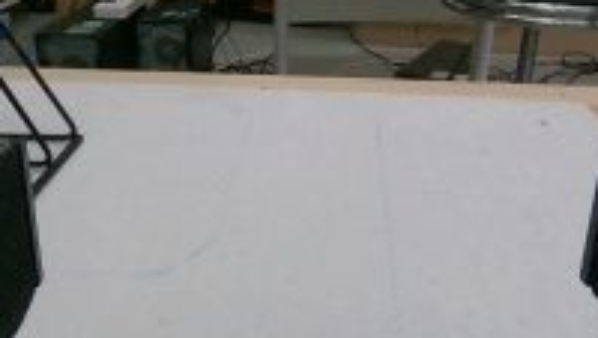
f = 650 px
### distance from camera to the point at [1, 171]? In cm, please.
8.6 cm

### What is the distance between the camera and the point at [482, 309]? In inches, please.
9.2 in

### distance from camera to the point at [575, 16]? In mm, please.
953 mm

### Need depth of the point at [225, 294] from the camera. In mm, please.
237 mm

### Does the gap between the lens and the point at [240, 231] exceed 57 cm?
No

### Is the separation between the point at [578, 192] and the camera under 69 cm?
Yes

